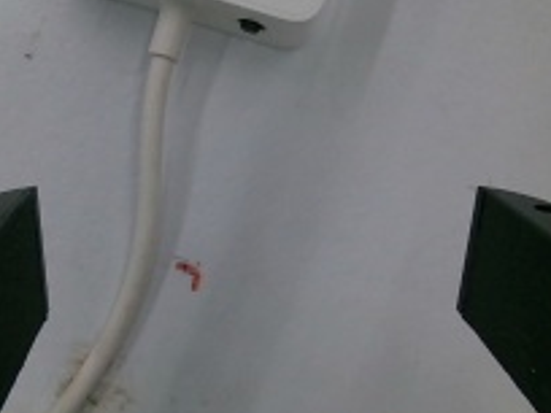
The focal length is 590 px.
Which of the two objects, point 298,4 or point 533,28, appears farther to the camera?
point 533,28

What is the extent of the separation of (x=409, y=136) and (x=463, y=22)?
42 mm

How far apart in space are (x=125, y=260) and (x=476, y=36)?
0.141 meters

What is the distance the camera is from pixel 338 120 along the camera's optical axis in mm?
203

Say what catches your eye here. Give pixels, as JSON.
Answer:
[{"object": "white cord", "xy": [130, 284]}]

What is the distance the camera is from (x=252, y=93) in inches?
7.89

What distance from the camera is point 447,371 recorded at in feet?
0.678

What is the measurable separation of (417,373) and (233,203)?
0.280ft

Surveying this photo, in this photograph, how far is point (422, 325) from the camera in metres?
0.206

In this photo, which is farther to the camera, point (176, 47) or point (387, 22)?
point (387, 22)

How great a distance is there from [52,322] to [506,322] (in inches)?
5.86

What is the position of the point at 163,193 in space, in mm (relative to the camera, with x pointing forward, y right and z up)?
(198, -39, 5)

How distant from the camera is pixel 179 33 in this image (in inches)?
7.21

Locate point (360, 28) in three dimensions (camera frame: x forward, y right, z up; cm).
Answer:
(20.4, 2.8, 6.0)

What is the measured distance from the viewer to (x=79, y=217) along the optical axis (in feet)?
0.641

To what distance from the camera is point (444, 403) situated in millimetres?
207

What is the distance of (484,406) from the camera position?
0.208m
